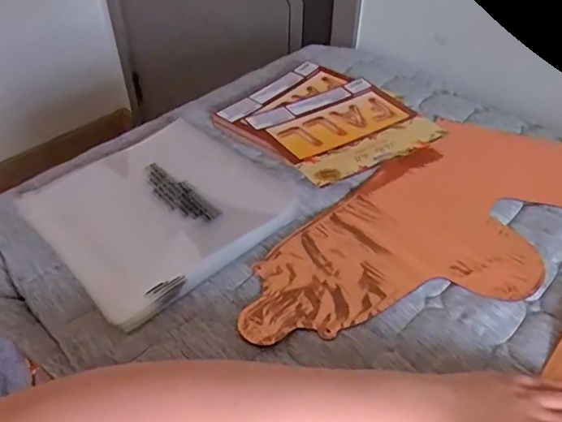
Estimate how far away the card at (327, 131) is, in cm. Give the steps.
Edges: (213, 114), (442, 134)
Physical size ~ 29.0 cm
Size in the image = sqrt((442 - 213)**2 + (134 - 114)**2) = 230 px
Focal length ~ 490 px
Distance from the camera = focal length * physical size / size in the image = 490 * 29.0 / 230 = 61.8 cm
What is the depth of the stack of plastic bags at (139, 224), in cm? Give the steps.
Edges: (103, 315), (290, 185)
Physical size ~ 23.8 cm
Size in the image = sqrt((290 - 103)**2 + (315 - 185)**2) = 228 px
Distance from the camera = focal length * physical size / size in the image = 490 * 23.8 / 228 = 51.1 cm
